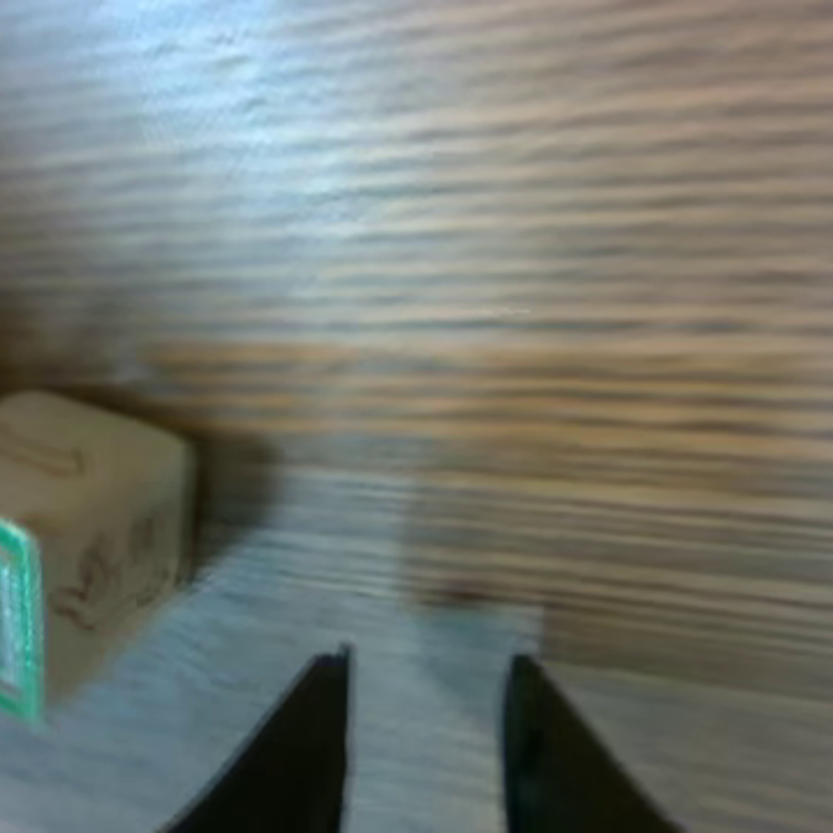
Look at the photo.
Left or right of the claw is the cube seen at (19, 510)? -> Left.
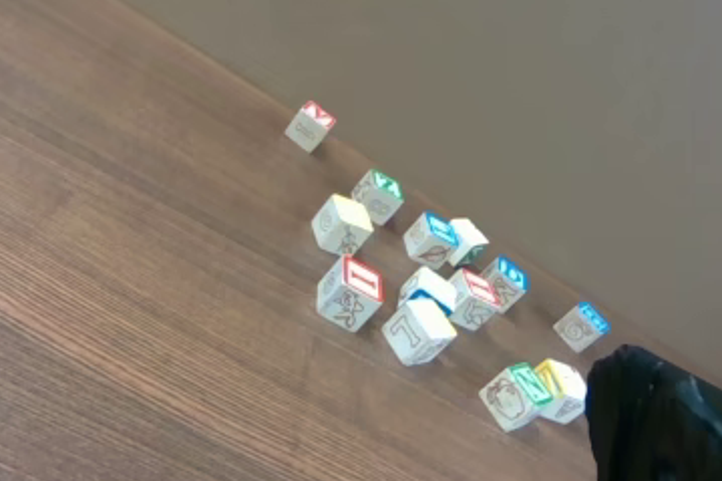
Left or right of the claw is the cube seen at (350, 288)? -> Right.
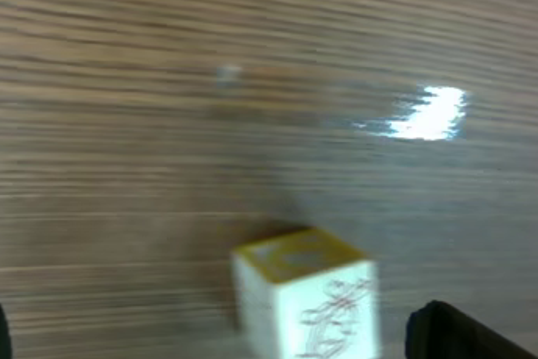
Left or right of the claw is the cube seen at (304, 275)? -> Right.
